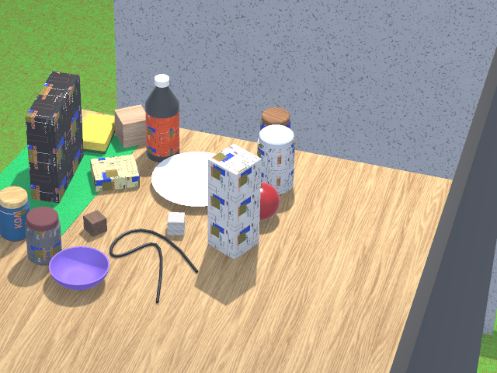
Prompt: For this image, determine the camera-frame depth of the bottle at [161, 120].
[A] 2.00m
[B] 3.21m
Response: [B] 3.21m

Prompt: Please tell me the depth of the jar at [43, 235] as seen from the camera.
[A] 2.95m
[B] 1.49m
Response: [A] 2.95m

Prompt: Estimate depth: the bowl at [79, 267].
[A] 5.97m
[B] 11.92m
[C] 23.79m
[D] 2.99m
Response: [D] 2.99m

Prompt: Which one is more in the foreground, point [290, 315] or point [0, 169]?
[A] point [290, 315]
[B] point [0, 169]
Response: [A] point [290, 315]

